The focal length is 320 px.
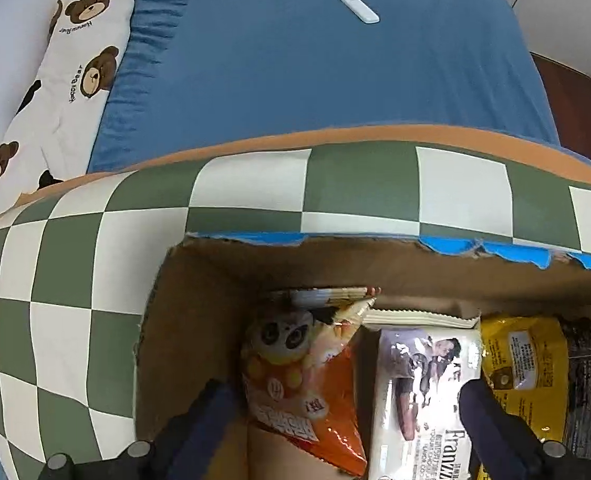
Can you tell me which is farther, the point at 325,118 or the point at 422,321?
the point at 325,118

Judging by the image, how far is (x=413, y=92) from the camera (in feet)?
2.04

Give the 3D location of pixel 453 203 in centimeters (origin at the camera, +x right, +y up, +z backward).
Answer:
(10.4, 2.7, -19.7)

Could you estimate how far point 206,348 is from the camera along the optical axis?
0.13 metres

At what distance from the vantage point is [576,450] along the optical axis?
10.8cm

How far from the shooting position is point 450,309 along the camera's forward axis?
0.537 ft

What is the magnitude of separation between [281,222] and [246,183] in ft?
0.12

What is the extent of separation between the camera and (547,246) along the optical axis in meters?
0.19

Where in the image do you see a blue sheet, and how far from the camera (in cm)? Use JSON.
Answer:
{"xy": [321, 68], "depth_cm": 65.9}

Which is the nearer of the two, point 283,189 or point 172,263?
point 172,263

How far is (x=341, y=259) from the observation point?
11.5 centimetres

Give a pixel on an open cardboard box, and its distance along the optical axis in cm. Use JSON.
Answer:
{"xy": [290, 262], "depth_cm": 12.1}

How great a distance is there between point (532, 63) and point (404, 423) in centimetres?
101.3

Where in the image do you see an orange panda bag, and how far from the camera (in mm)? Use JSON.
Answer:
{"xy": [300, 383], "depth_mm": 130}

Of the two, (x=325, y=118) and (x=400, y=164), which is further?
(x=325, y=118)

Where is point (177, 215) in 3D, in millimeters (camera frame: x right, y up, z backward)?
(-81, 19, -211)

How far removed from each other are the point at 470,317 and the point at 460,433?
0.07 meters

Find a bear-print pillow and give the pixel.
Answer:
(74, 73)

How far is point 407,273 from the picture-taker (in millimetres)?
123

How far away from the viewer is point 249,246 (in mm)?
106

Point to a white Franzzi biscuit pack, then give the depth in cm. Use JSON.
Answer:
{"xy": [421, 399], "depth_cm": 13.9}

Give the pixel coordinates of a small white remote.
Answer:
[358,8]

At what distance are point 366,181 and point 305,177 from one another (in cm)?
4.0
